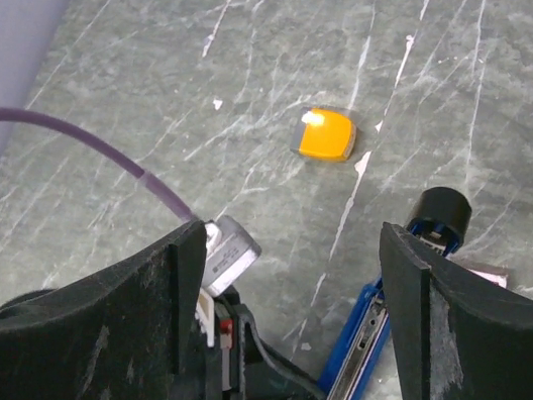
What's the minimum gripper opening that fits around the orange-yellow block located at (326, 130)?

0.05 meters

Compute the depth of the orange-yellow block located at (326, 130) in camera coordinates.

0.38 meters

